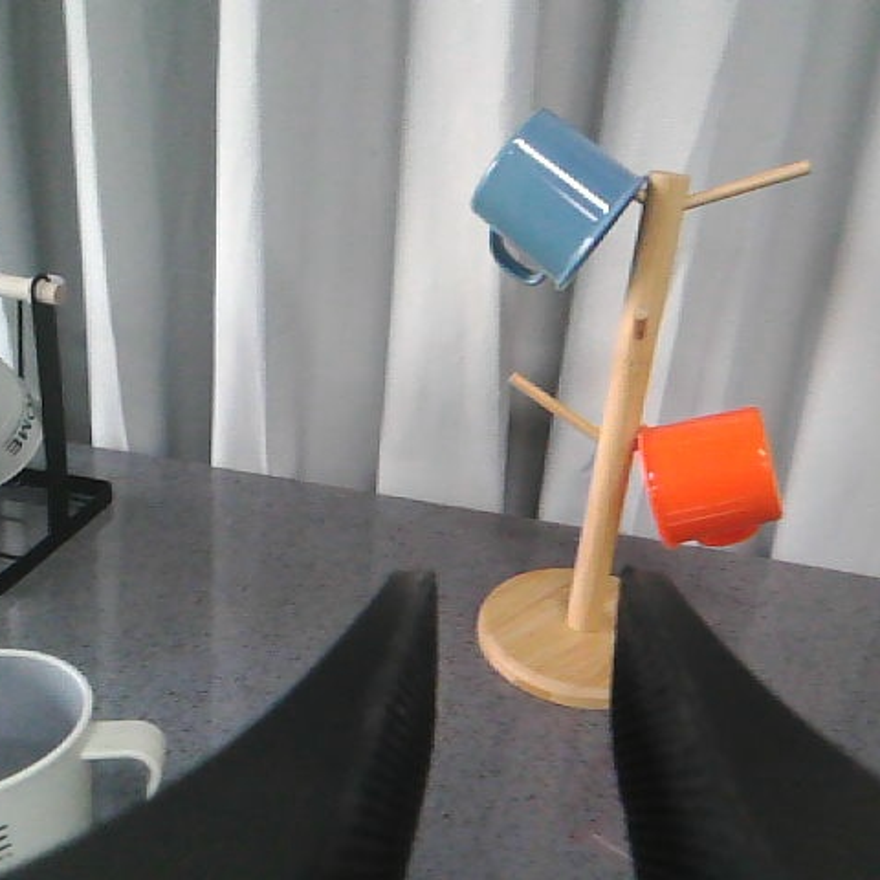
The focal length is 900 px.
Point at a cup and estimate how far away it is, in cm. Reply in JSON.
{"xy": [552, 193], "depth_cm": 45.3}
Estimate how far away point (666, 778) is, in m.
0.090
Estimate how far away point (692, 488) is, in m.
0.494
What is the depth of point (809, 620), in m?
0.621
